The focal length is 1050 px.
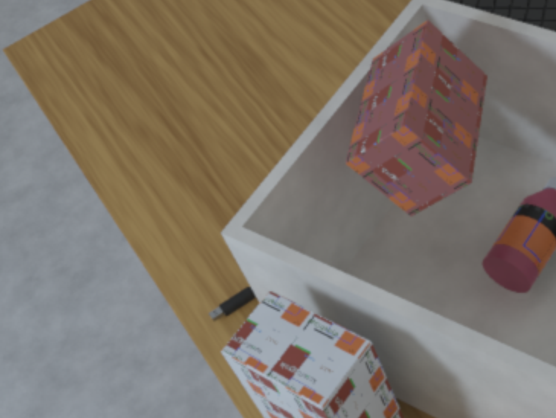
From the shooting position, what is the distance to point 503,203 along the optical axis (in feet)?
3.27

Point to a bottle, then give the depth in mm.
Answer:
[530, 237], 906 mm

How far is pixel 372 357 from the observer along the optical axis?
2.514ft

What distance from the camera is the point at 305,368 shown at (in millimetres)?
757

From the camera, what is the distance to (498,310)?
92.5 cm

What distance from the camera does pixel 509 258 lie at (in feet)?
2.94

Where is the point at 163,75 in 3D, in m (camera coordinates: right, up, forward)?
(-0.131, 0.154, 1.251)

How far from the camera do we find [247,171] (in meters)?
1.12

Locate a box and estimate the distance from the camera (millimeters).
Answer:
(419, 121), 808 millimeters

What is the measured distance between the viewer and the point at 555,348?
88.6 cm

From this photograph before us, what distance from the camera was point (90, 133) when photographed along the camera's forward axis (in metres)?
1.22
